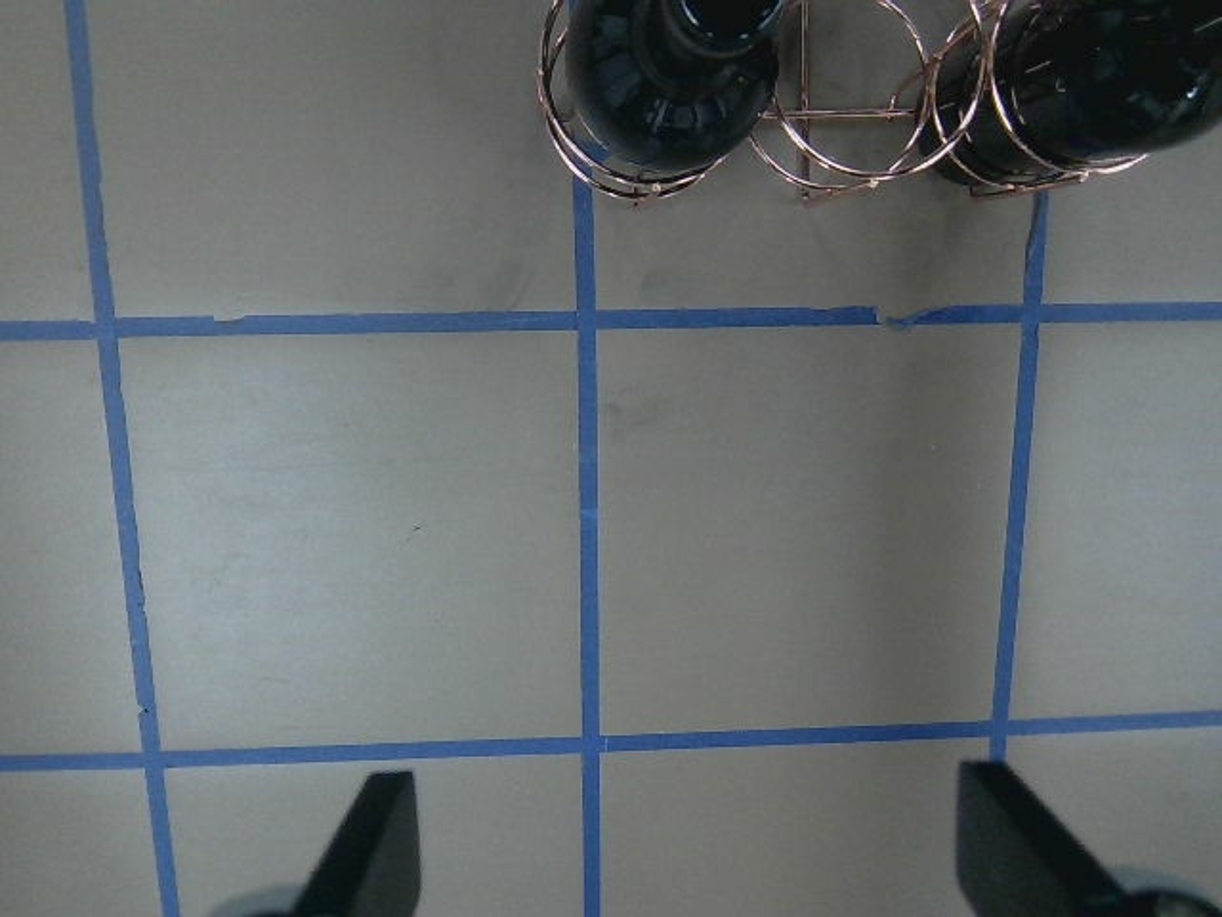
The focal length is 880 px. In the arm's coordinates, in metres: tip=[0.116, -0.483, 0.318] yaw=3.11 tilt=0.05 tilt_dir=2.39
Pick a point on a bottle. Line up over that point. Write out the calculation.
Bottle: pixel (673, 77)
Spot straight below the gripper: (614, 491)
Offset right in the image ≈ 0.013 m
Offset up in the image ≈ 0.156 m
Image right, in the arm's axes = (cos(yaw), sin(yaw)) = (cos(3.11), sin(3.11)) = (-1.000, 0.032)
Image up, in the arm's axes = (-sin(yaw), cos(yaw)) = (-0.032, -1.000)
Move = offset right × image right + offset up × image up = 0.013 × (-1.000, 0.032) + 0.156 × (-0.032, -1.000) = (-0.018, -0.156) m
Target = tip + move = (0.116, -0.483) + (-0.018, -0.156) = (0.098, -0.639) m
Length of the move = √((-0.018)² + (-0.156)²) = 0.157 m
Lined up before moving (within 0.02 m)? 0.157 ≥ 0.02, so no
